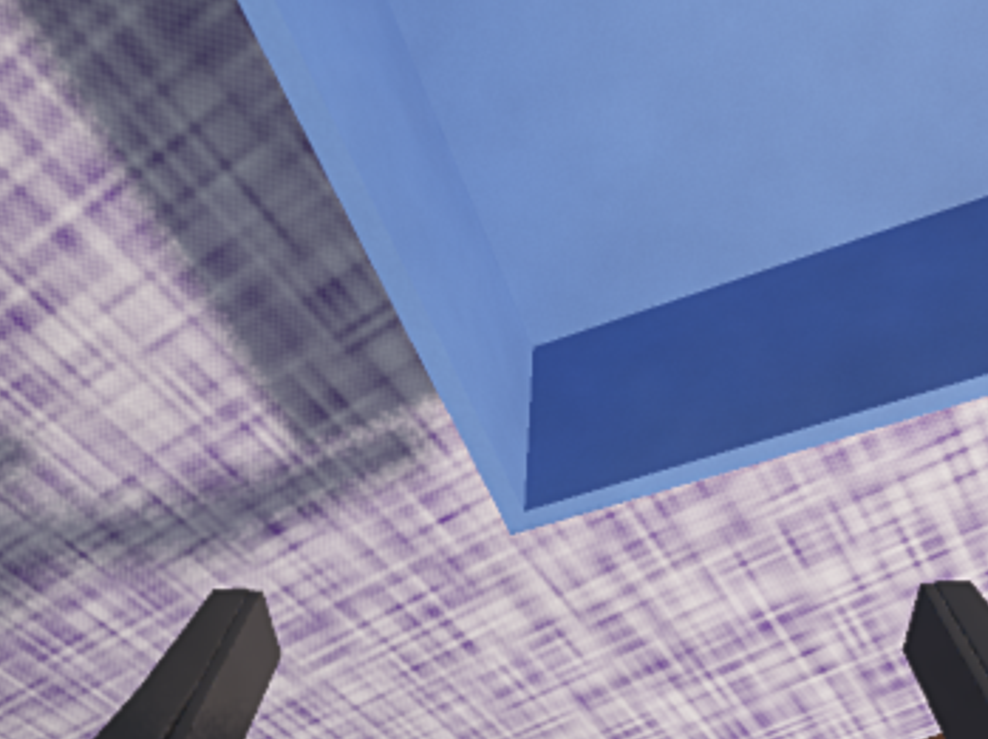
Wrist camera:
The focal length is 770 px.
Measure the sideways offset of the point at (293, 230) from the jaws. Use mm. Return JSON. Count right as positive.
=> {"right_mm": -80}
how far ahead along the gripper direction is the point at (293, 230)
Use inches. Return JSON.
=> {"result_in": 4.7}
